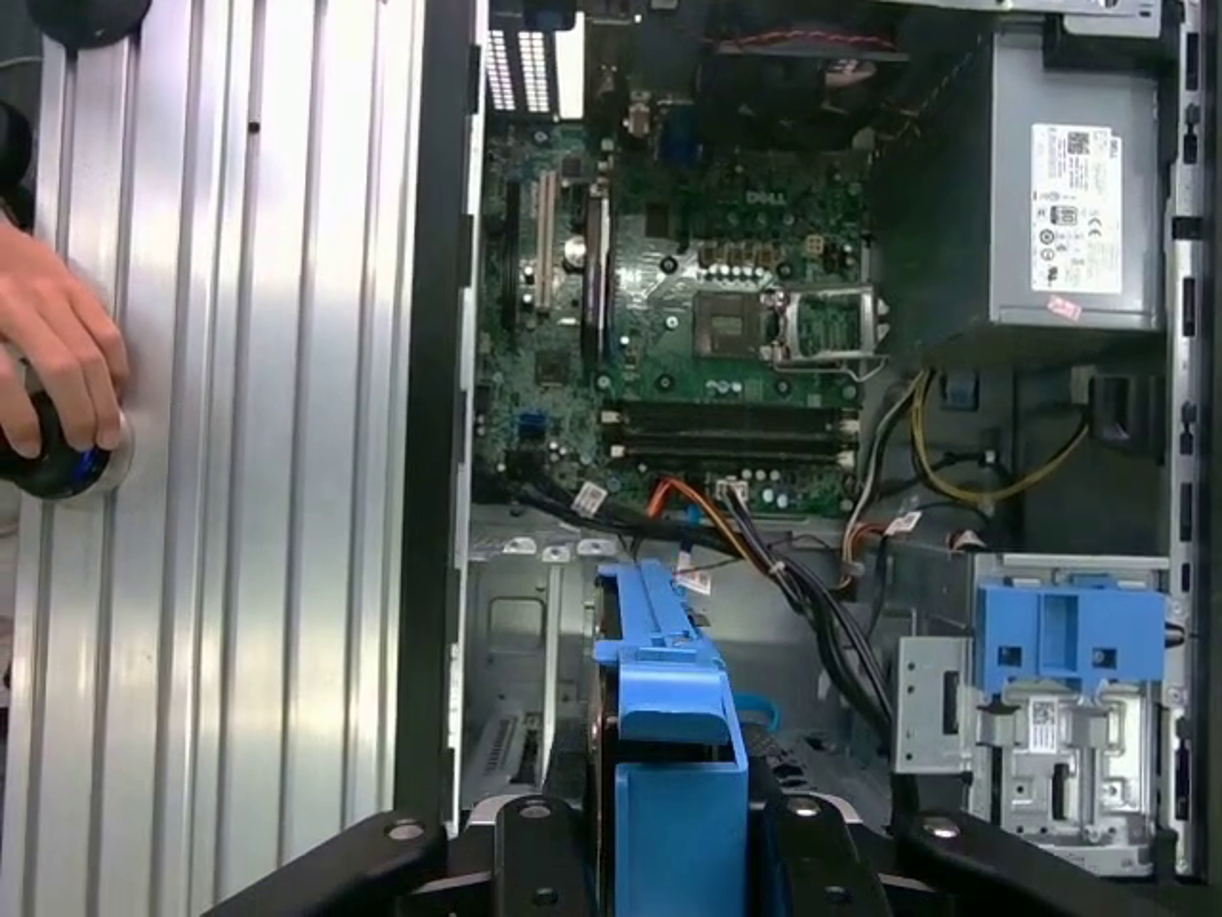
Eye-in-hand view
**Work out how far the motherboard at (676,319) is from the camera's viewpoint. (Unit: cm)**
~48.2 cm

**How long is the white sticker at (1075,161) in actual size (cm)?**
~7.7 cm

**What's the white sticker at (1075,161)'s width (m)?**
~0.042 m

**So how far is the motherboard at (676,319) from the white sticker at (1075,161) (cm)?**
~22.5 cm

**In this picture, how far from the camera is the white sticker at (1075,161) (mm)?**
~346 mm

